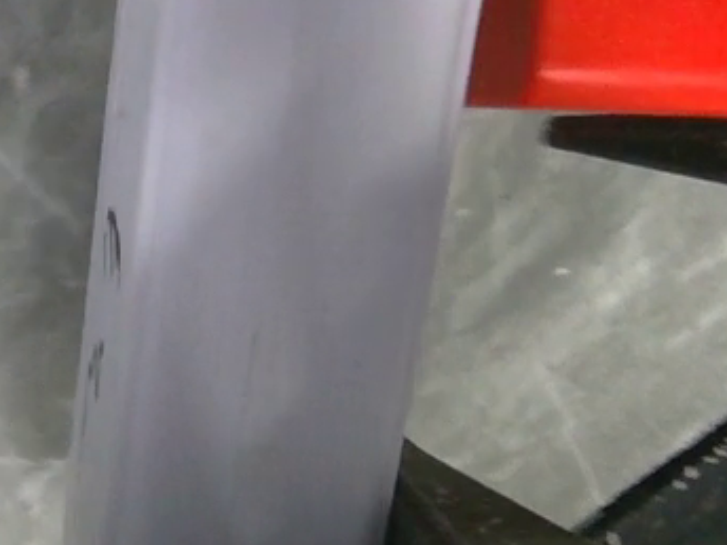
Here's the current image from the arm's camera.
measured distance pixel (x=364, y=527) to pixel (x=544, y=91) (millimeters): 54
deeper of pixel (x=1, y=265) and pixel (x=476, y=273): pixel (x=476, y=273)
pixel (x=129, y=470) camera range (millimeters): 86
